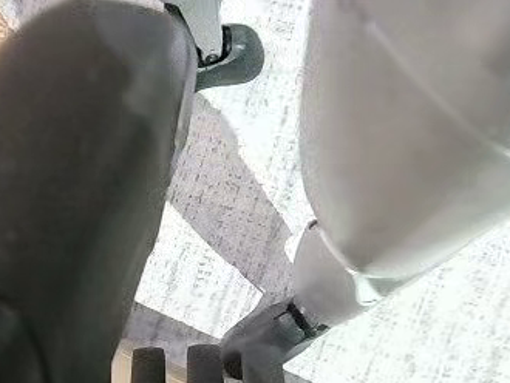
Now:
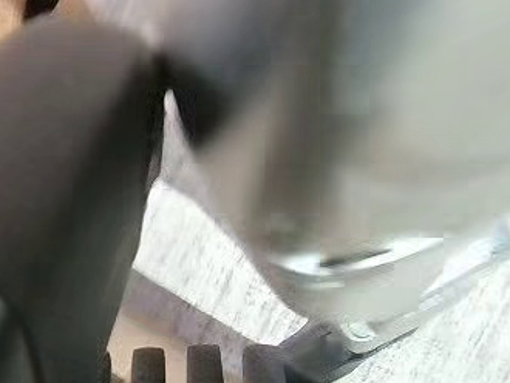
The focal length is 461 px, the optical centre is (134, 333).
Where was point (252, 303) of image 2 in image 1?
[201, 295]
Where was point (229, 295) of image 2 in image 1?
[176, 290]
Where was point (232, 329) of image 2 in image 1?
[183, 324]
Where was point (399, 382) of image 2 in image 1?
[351, 357]
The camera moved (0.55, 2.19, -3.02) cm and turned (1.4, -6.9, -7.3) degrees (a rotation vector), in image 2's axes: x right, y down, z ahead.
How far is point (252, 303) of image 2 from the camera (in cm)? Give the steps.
Match in image 1: (201, 295)
Lens distortion: small
Corrected for the turn = (201, 295) rotated by (-1.4, 6.9, 7.3) degrees = (262, 318)
Disparity in y = 318 - 303 = 15 px
Pixels from centre = 318 - 333 = -15 px
Depth = (focal length * move down - pixels from centre * move ahead) / disparity = (461 * 2.19 - (-15) * (-3.02)) / 15 = (1009.59 - 45.3) / 15 = 964.29 / 15 = 64.3 cm
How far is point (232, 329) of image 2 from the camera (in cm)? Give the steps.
Match in image 1: (183, 324)
Lens distortion: small
Corrected for the turn = (183, 324) rotated by (-1.4, 6.9, 7.3) degrees = (240, 345)
Disparity in y = 345 - 329 = 16 px
Pixels from centre = 345 - 333 = 12 px
Depth = (focal length * move down - pixels from centre * move ahead) / disparity = (461 * 2.19 - 12 * (-3.02)) / 16 = (1009.59 - (-36.24)) / 16 = 1045.83 / 16 = 65.4 cm
